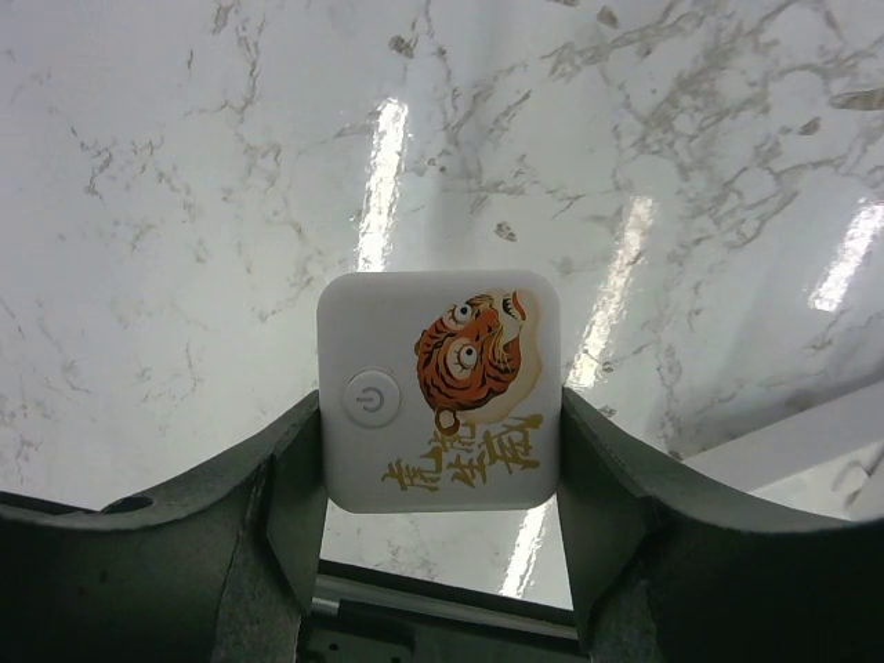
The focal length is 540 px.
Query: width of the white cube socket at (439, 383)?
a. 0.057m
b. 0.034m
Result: a. 0.057m
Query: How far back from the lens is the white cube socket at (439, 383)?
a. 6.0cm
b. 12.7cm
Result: b. 12.7cm
